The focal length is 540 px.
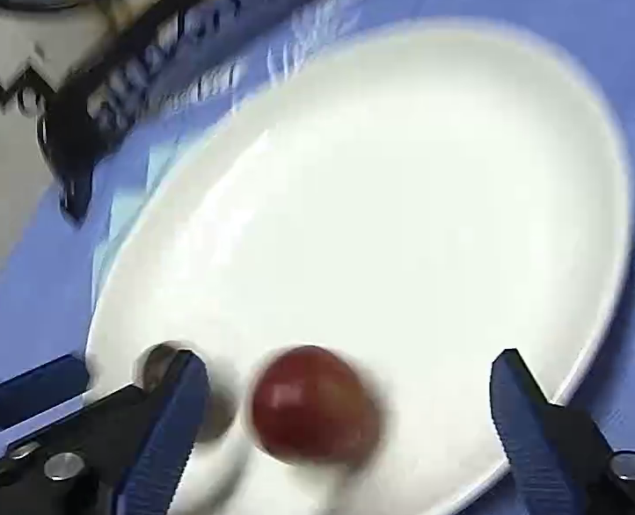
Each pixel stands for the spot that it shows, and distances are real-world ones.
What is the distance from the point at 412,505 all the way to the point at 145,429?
8.1cm

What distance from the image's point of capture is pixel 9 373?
384 millimetres

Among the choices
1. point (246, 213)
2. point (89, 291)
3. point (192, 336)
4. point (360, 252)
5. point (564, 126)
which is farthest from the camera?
point (89, 291)

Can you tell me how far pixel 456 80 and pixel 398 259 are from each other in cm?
9.1

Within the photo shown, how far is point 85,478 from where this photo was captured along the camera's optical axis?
7.6cm

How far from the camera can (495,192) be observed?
20.5 cm

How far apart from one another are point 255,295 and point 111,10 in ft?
4.853

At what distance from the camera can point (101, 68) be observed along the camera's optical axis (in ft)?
1.513

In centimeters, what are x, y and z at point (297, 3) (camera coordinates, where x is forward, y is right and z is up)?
(46.0, -2.1, 23.2)

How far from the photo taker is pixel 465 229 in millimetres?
208

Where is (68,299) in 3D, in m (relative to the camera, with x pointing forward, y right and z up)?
(0.392, -0.195, -0.035)

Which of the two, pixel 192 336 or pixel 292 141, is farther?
pixel 292 141

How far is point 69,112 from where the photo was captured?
0.478 metres

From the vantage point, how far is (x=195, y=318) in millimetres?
272

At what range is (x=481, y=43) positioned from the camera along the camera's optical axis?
0.730 ft

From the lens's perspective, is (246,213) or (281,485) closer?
(281,485)

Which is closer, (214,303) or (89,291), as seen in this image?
(214,303)

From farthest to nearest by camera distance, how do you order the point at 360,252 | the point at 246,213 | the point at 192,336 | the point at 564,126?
the point at 246,213 > the point at 192,336 > the point at 360,252 > the point at 564,126

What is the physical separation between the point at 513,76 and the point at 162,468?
197mm

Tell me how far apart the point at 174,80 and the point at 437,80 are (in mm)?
323

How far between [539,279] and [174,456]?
12.9cm

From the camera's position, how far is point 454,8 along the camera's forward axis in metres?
0.323

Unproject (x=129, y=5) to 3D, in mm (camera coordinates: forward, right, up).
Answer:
(1360, -546, 706)
